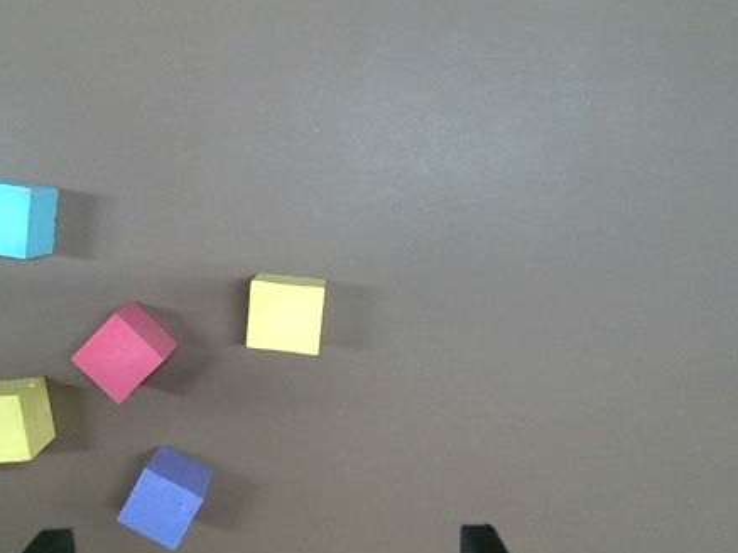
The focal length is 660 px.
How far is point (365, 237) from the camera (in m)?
0.61
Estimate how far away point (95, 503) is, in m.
0.66
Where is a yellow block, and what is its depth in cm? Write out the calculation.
Pixel: (284, 303)
Endpoints: (249, 310), (322, 317)
Size in the image = sqrt((322 - 249)**2 + (317 - 310)**2) = 73 px
Real size ~ 6.2 cm
Distance from the camera = focal length * real size / size in the image = 660 * 6.2 / 73 = 56.1 cm
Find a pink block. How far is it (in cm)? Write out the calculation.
Pixel: (130, 345)
Endpoints: (94, 382), (154, 322)
Size in the image = sqrt((154 - 94)**2 + (382 - 322)**2) = 85 px
Real size ~ 7.4 cm
Distance from the camera = focal length * real size / size in the image = 660 * 7.4 / 85 = 57.5 cm
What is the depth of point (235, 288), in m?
0.62
